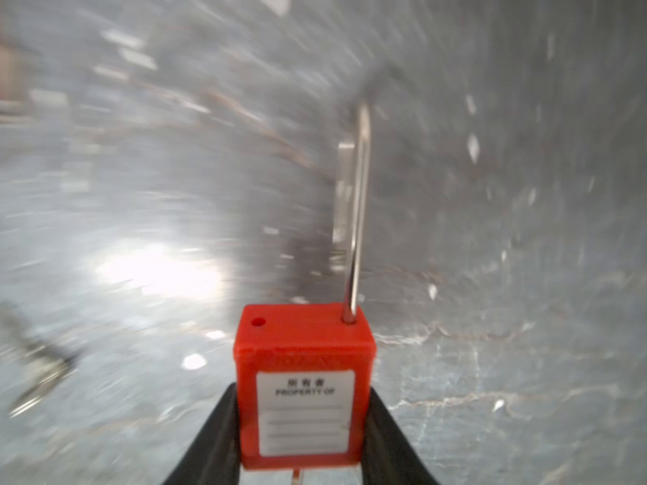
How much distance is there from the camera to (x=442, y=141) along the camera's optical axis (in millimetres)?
106

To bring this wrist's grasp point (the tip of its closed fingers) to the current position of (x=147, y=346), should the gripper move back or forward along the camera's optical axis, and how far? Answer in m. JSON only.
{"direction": "forward", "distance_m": 0.020}

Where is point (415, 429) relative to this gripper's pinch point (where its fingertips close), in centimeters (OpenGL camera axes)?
(5.7, -4.4, -5.7)

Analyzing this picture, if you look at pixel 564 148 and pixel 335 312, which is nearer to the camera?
pixel 335 312

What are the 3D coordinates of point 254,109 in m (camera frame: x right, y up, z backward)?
(-0.025, 0.043, -0.093)

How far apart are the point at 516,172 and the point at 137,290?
15.8 centimetres

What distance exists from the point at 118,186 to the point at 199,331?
63 mm

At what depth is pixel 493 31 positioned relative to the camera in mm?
98

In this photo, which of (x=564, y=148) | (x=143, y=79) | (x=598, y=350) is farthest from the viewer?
(x=598, y=350)

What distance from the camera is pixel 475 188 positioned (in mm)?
114

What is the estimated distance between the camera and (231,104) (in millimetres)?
91

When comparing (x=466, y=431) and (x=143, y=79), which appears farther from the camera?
(x=466, y=431)

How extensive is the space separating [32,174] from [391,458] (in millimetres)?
139

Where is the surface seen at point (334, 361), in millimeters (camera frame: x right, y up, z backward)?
(2, -30, -74)

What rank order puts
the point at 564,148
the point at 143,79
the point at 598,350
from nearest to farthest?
the point at 143,79, the point at 564,148, the point at 598,350

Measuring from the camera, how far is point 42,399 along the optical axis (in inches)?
4.48

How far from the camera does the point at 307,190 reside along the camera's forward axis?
10.4 cm

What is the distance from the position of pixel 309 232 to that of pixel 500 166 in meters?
0.079

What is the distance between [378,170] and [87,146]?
4.09 inches

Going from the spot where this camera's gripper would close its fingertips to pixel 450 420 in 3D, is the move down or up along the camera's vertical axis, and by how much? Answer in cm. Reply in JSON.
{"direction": "down", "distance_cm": 3.9}

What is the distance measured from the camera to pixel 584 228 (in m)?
0.127

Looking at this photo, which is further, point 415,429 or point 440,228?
point 415,429

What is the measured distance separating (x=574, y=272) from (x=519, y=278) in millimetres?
25

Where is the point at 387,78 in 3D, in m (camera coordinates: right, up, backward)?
(0.022, 0.053, -0.097)

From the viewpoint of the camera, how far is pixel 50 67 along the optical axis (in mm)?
80

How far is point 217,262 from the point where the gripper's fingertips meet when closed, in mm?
56

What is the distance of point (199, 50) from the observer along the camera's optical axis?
85mm
